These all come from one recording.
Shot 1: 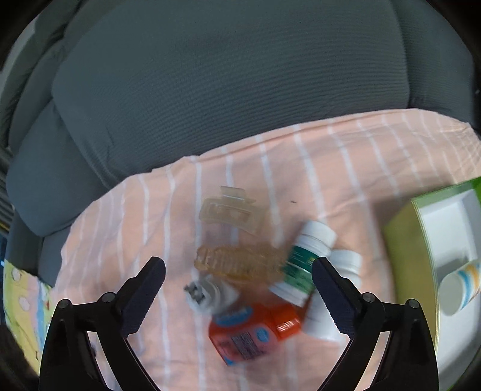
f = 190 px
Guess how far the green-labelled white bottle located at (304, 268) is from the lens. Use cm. 14.6 cm.
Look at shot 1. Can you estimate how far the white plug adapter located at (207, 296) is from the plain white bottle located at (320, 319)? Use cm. 10.1 cm.
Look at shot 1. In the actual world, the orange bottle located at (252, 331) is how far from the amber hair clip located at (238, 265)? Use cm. 6.5 cm.
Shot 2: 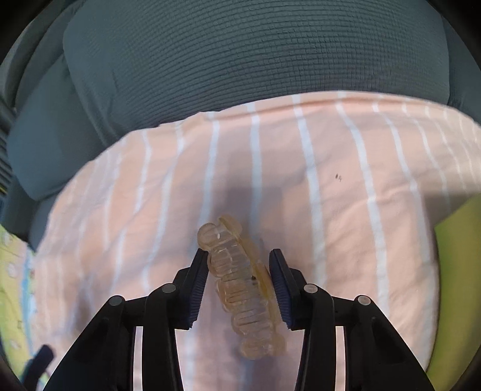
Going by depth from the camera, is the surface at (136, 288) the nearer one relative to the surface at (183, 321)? No.
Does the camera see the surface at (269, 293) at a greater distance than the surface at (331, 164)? No.
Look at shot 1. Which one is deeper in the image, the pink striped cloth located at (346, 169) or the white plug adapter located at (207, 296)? The pink striped cloth.
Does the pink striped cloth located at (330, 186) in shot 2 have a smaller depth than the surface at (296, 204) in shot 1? Yes.
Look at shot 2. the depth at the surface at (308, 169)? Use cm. 16.0 cm.
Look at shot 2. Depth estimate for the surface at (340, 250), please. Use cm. 12.6 cm.
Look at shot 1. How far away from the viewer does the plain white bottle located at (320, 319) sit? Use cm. 11.6 cm.
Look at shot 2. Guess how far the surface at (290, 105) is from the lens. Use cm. 18.6 cm.
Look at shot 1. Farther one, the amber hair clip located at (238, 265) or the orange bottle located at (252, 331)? The amber hair clip.
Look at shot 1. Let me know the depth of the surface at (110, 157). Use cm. 26.6 cm.
